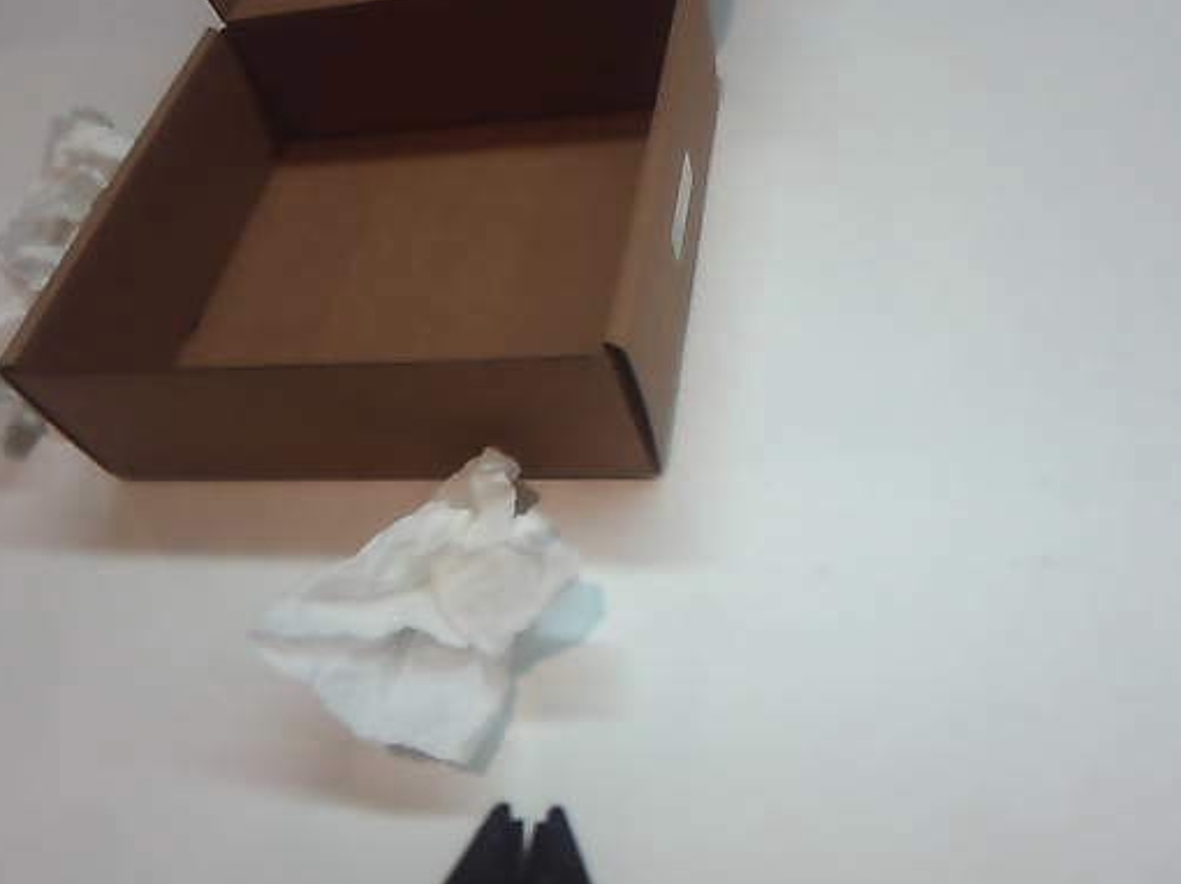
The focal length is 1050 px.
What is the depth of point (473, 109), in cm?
44.4
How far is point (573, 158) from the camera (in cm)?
42.2
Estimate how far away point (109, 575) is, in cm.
35.4
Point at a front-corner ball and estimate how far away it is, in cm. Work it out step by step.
Location: (431, 619)
Edge pixels: (336, 716), (569, 548)
Size in the image = √((569 - 336)² + (716 - 548)²) = 287 px
Actual size ≈ 7.4 cm
Distance = focal length · actual size / size in the image = 1050 · 7.4 / 287 = 27.1 cm
